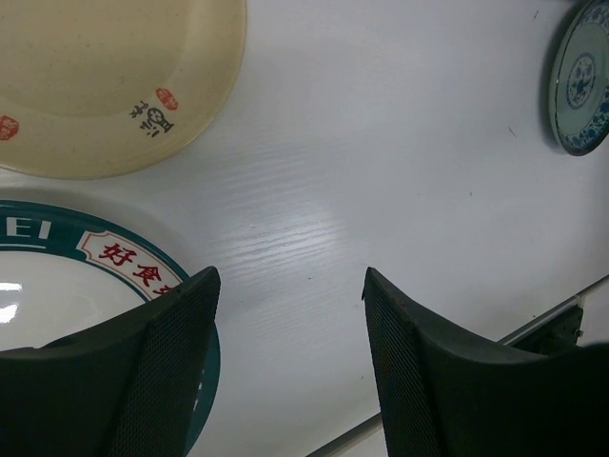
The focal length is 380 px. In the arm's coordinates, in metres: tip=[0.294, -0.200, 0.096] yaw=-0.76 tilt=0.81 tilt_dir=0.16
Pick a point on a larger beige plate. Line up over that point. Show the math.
Larger beige plate: pixel (112, 83)
Where the gripper would land: (217, 227)
Offset right in the image ≈ -0.048 m
Offset up in the image ≈ 0.076 m
Image right, in the arm's axes = (cos(yaw), sin(yaw)) = (cos(-0.76), sin(-0.76)) = (0.725, -0.689)
Image up, in the arm's axes = (-sin(yaw), cos(yaw)) = (0.689, 0.725)
Move = offset right × image right + offset up × image up = -0.048 × (0.725, -0.689) + 0.076 × (0.689, 0.725) = (0.018, 0.088) m
Goal = tip + move = (0.294, -0.200) + (0.018, 0.088) = (0.312, -0.112) m
Length of the move = √(0.018² + 0.088²) = 0.090 m
Lined up to begin with (within 0.02 m)? 0.090 ≥ 0.02, so no
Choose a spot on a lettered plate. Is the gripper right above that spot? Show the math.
Lettered plate: pixel (74, 270)
Where the gripper would land: (217, 227)
Offset right in the image ≈ -0.075 m
Offset up in the image ≈ -0.012 m
Image right, in the arm's axes = (cos(yaw), sin(yaw)) = (cos(-0.76), sin(-0.76)) = (0.725, -0.689)
Image up, in the arm's axes = (-sin(yaw), cos(yaw)) = (0.689, 0.725)
Move = offset right × image right + offset up × image up = -0.075 × (0.725, -0.689) + (-0.012) × (0.689, 0.725) = (-0.063, 0.043) m
Goal = tip + move = (0.294, -0.200) + (-0.063, 0.043) = (0.231, -0.157) m
Length of the move = √((-0.063)² + 0.043²) = 0.076 m
Lined up (within 0.02 m)? 0.076 ≥ 0.02, so no
